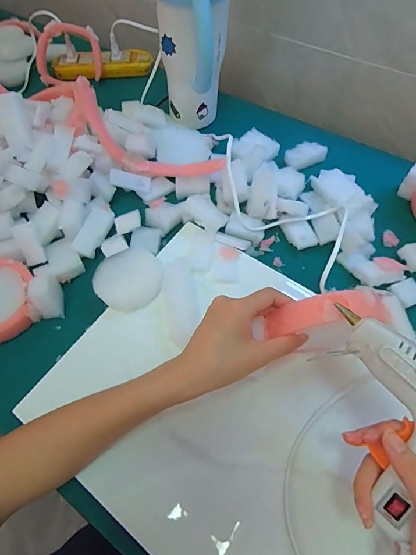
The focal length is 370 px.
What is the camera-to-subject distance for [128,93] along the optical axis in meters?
0.673

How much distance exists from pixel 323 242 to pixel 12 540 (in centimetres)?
103.5

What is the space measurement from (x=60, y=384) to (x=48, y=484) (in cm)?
9.9

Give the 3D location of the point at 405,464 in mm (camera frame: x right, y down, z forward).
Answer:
(124, 119, 257)

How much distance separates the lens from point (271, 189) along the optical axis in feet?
1.534

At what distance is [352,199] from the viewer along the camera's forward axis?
476 mm

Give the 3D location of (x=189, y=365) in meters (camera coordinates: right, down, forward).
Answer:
(-0.017, 0.071, 0.304)

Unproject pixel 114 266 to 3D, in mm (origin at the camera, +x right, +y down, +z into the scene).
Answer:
(-112, -14, 421)

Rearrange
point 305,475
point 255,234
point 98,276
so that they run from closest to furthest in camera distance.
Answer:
point 305,475, point 98,276, point 255,234

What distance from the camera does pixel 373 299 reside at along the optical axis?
1.075 ft

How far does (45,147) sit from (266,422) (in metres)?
0.413

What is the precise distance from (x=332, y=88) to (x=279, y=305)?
20.06 inches

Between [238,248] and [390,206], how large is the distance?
21.7 cm

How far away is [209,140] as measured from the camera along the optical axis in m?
0.541

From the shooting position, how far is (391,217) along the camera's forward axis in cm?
50.4

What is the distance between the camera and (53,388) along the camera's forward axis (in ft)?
1.240

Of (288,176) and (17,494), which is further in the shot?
(288,176)

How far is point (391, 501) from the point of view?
0.892 feet

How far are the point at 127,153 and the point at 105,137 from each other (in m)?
0.039

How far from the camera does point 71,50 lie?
2.047 ft

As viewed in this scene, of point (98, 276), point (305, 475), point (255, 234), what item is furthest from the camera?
point (255, 234)

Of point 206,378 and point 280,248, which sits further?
point 280,248

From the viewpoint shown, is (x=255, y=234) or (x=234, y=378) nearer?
(x=234, y=378)
